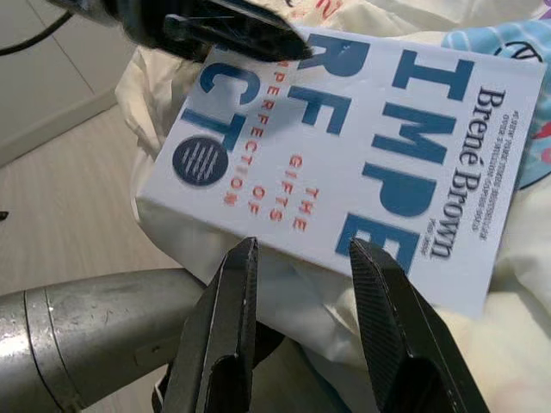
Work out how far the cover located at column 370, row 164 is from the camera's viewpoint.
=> 0.192 metres
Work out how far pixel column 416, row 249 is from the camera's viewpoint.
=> 0.170 metres
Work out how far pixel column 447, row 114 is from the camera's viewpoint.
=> 0.187 metres
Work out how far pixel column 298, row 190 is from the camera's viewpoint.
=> 0.202 metres
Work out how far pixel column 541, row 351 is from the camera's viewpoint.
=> 0.129 metres
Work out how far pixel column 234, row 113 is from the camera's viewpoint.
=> 0.228 metres
